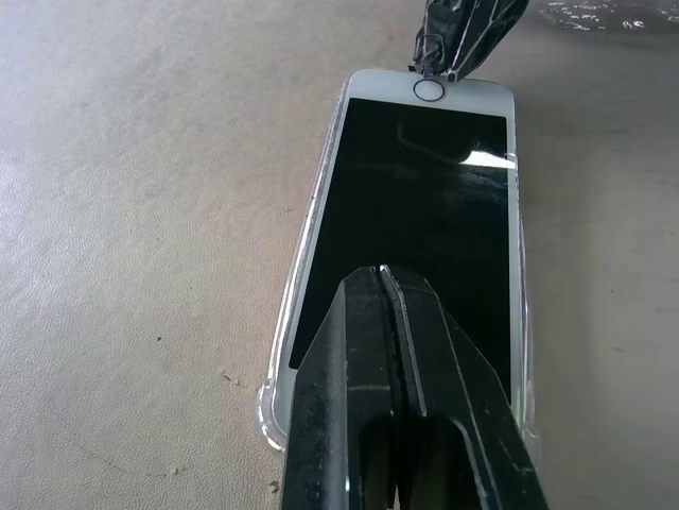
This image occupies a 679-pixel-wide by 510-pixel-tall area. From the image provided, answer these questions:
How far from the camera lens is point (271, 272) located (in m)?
0.119

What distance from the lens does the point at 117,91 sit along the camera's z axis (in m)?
0.161

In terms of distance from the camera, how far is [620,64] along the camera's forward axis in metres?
0.170

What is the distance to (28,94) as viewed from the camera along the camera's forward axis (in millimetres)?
160

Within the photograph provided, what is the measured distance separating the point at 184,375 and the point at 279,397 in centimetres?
2.5

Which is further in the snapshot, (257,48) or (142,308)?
(257,48)

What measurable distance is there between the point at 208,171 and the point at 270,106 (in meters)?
0.037

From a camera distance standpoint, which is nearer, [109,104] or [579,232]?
[579,232]

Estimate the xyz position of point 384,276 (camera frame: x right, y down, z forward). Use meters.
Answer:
(0.010, 0.005, 0.093)

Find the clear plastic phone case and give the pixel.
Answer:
[278, 395]

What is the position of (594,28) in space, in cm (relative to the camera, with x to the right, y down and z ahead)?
(11.3, -10.1, 18.3)

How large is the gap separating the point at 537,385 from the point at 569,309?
25 mm

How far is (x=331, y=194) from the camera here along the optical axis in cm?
12.7

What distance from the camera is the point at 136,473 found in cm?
9.2

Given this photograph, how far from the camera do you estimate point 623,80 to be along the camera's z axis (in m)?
0.165

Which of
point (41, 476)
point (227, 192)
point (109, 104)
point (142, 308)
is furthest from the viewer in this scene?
point (109, 104)

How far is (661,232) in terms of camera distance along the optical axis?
0.126m

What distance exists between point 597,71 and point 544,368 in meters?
0.132
